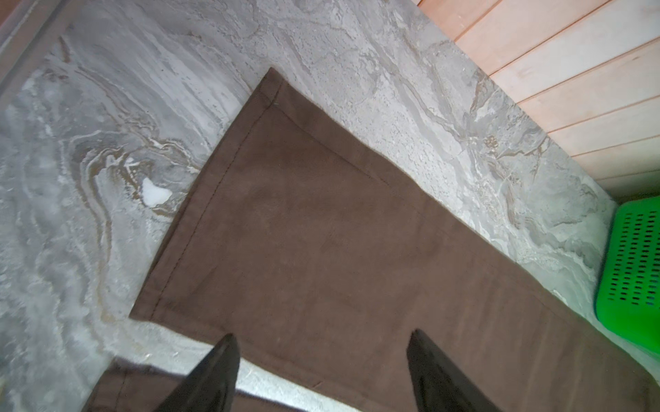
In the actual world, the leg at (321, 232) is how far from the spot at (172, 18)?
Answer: 20.9 cm
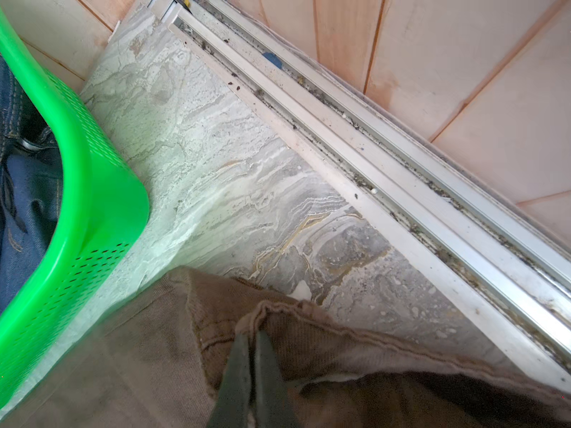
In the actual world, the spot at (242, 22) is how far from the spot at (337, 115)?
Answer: 15.3 cm
